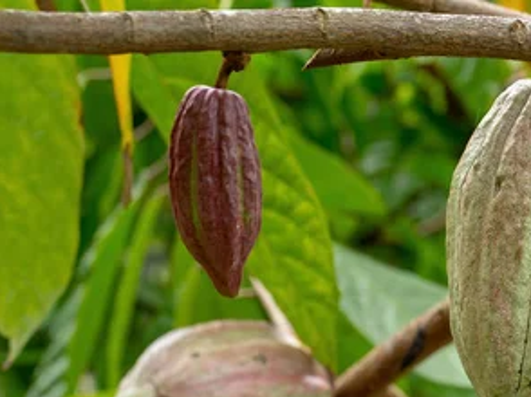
Tell me the distance from the camera to the small dark red cacao pod at (215, 183).
[A] 166.7 centimetres
[B] 289.1 centimetres
[C] 501.2 centimetres
[D] 96.2 centimetres
-> [D] 96.2 centimetres
Would you say point (246, 192) sits under 50 centimetres away from the camera?
[A] No
[B] Yes
-> [A] No
Which would the camera see as farther away: point (530, 134) or point (64, 143)?
[A] point (530, 134)
[B] point (64, 143)
-> [B] point (64, 143)
distance from point (183, 31) to the small dark red cacao pod at (215, 183)?
[A] 20.0 centimetres
[B] 5.9 centimetres
[C] 10.9 centimetres
-> [C] 10.9 centimetres
How far does the camera sit from point (183, 31)?
[A] 40.4 centimetres
[B] 59.2 centimetres
[C] 86.9 centimetres
[D] 27.5 centimetres
-> [C] 86.9 centimetres
From point (64, 143), how far is point (246, 192)?
[A] 21.2 centimetres
[B] 80.5 centimetres
[C] 41.3 centimetres
[D] 157.0 centimetres
-> [C] 41.3 centimetres
